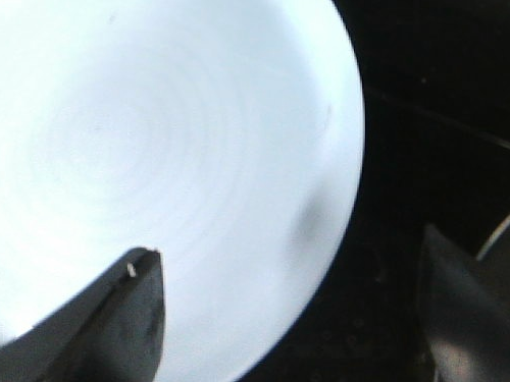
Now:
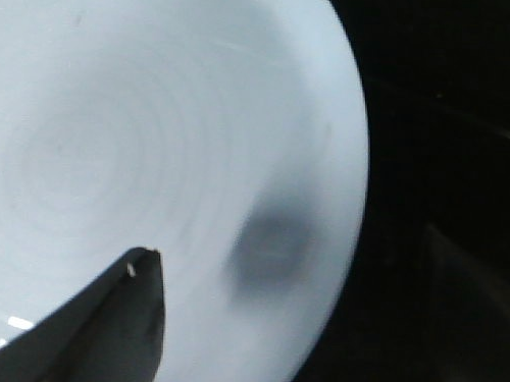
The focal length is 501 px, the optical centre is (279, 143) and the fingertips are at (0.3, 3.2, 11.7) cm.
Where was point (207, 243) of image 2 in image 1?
[223, 213]
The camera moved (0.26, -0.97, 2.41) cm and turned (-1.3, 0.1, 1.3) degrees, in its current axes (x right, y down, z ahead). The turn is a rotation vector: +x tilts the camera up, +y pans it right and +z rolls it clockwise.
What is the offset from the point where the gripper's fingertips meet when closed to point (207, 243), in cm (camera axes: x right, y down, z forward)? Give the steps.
Match in image 1: (223, 213)
Lens distortion: small
Corrected for the turn = (223, 213) rotated by (1.3, -0.1, -1.3) degrees = (224, 203)
Shift in y = 203 − 243 = -40 px
Pixels from centre = 203 − 143 = 60 px
Depth = (focal length × move down − pixels from centre × move ahead) ÷ shift = (501 × (-0.97) − 60 × 2.41) ÷ (-40) = (-485.97 − 144.6) ÷ (-40) = -630.57 ÷ (-40) = 15.8 cm
Right of the camera = (x − centre x) × depth ÷ focal length = (207 − 279) × 15.8 ÷ 501 = -2.3 cm
Down from the camera = (y − centre y) × depth ÷ focal length = (243 − 143) × 15.8 ÷ 501 = 3.2 cm
Offset = (right, down, depth) − fingertips = (-2.3, 3.2, 15.8) − (0.3, 3.2, 11.7) = (-2.6, 0.0, 4.1) cm
Between the fingers? no
